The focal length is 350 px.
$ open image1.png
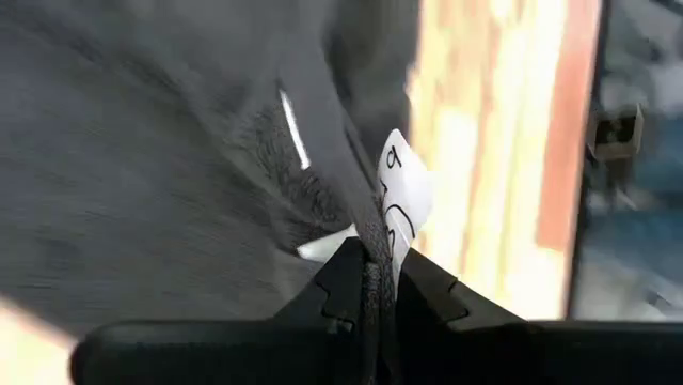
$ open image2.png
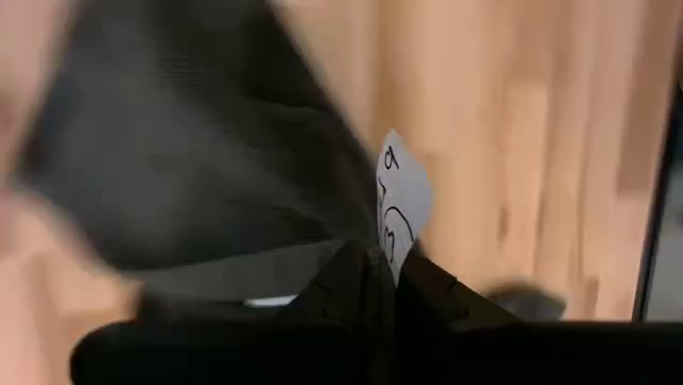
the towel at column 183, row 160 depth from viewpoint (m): 0.27
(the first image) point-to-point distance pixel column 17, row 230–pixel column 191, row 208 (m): 0.08
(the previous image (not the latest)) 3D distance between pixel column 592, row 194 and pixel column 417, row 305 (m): 0.41
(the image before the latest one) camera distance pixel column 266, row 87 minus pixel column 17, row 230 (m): 0.06
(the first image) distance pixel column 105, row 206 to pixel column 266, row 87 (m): 0.12
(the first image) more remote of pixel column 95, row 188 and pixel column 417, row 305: pixel column 95, row 188
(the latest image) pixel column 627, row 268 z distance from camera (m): 0.39
